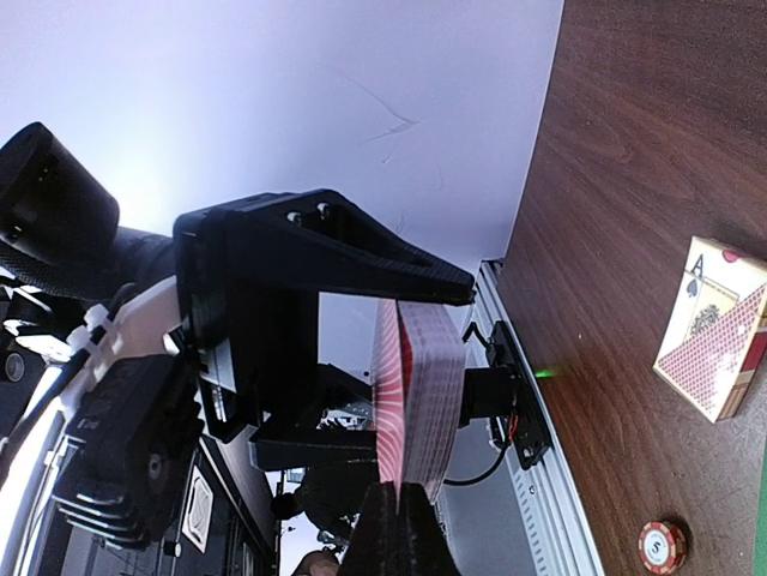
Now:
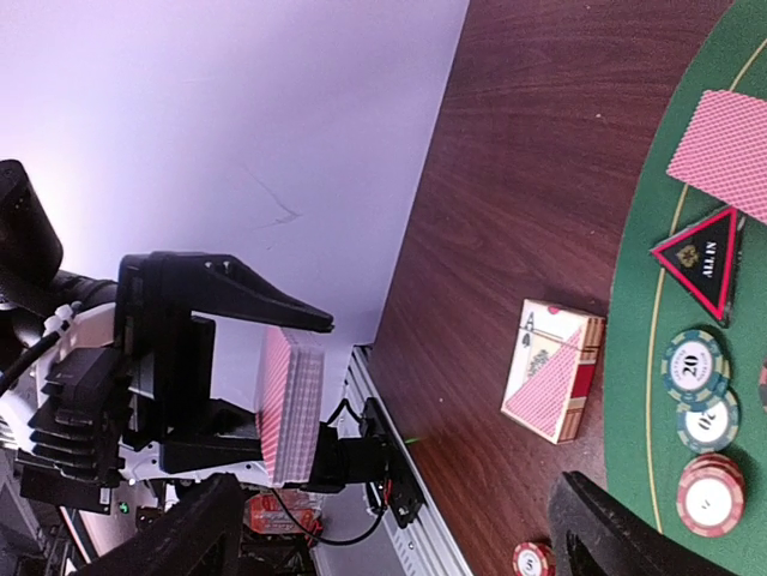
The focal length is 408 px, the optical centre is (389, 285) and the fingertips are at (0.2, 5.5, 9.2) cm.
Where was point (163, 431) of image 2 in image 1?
[258, 416]
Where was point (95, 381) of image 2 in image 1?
[127, 430]
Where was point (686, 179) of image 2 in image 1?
out of view
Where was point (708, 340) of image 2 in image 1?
out of view
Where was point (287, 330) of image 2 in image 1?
[408, 308]
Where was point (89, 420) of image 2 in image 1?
[118, 497]
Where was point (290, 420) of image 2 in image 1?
[415, 443]
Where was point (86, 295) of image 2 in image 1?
[150, 263]
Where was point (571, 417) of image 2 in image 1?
[735, 393]
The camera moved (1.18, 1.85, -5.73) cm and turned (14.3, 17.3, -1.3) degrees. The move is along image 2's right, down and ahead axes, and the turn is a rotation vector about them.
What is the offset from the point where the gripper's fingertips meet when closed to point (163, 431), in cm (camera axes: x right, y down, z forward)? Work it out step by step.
Same point in image 1: (258, 416)
Lens distortion: too large to triangulate
Estimated depth ≈ 18.5 cm
Right of the camera ≈ -12.1 cm
Down from the camera ≈ 7.8 cm
Offset = (right, down, depth) - fingertips = (-12.1, 7.8, 18.5) - (0.2, 5.5, 9.2) = (-12.3, 2.3, 9.3) cm
Between the fingers? no
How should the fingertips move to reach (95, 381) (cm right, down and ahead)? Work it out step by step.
Same point in image 1: (127, 430)
Lens distortion: large, but it mostly cancels out here
With the camera's turn undone = (127, 430) rotated by (-14.3, -17.3, 1.3) degrees = (-179, 628)
Disparity in x = -179 - 95 = -274 px
Pixels from centre = -179 - 389 = -568 px
Depth = (focal length * move right - pixels from centre * move ahead) / disparity = (408 * 1.18 - (-568) * (-5.73)) / (-274) = (481.44 - 3254.64) / (-274) = -2773.2 / (-274) = 10.1 cm
Right of the camera ≈ -9.1 cm
Down from the camera ≈ 3.0 cm
Offset = (right, down, depth) - fingertips = (-9.1, 3.0, 10.1) - (0.2, 5.5, 9.2) = (-9.3, -2.5, 0.9) cm
Between the fingers? no
